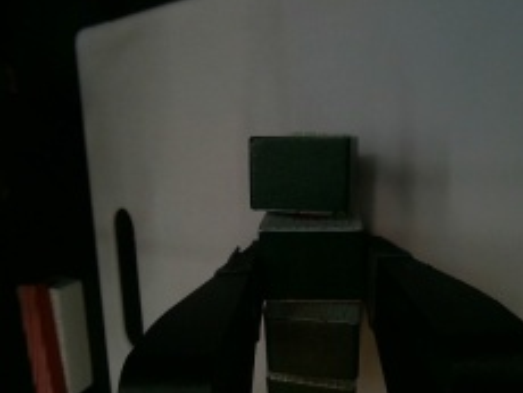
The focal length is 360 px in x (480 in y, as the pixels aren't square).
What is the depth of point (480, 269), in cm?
15.8
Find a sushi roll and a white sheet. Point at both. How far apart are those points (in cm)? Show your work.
Sushi roll: pixel (303, 176), depth ~ 12.5 cm
White sheet: pixel (453, 126), depth ~ 15.5 cm
Difference across the image ~ 6.9 cm
Depth difference = 15.5 - 12.5 = 3.0 cm
Total distance = sqrt(difference across the image**2 + depth difference**2) = sqrt(6.9**2 + 3.0**2) = 7.5 cm
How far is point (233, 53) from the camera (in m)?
0.20
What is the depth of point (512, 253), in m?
0.15
